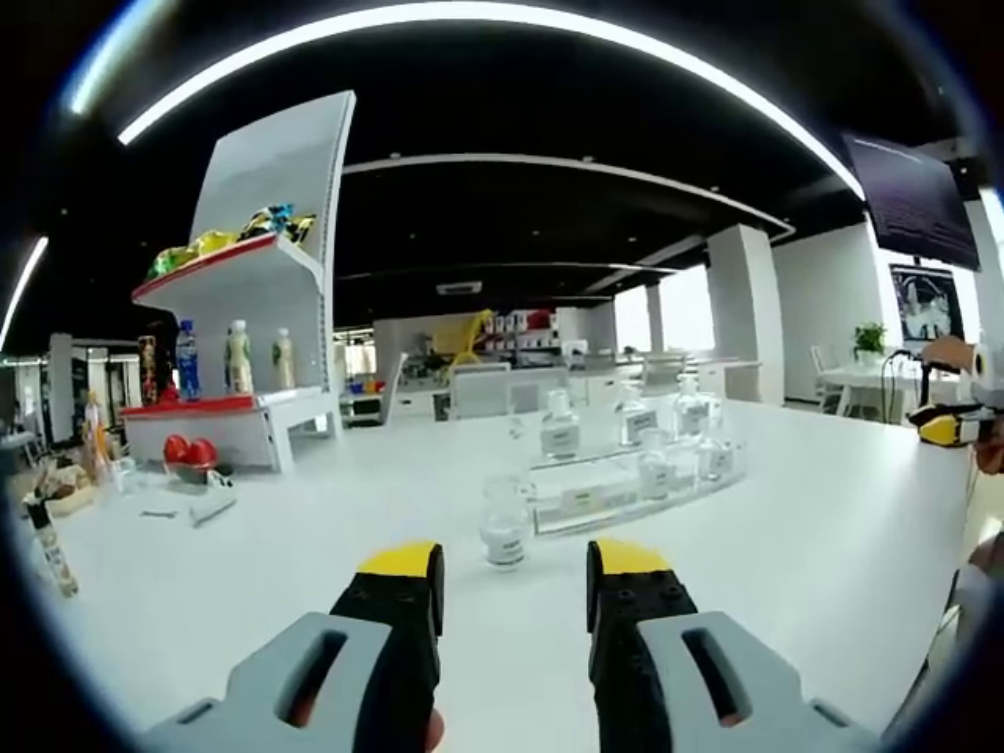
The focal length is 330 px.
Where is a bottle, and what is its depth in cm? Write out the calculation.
Pixel: (559, 430)
Edge pixels: (560, 389), (560, 458)
Size in the image = 458 - 389 = 69 px
True size ≈ 8.6 cm
Distance = focal length · true size / size in the image = 330 · 8.6 / 69 = 41.1 cm
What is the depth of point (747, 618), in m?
0.153
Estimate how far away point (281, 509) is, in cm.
39.8
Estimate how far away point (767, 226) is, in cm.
320.3
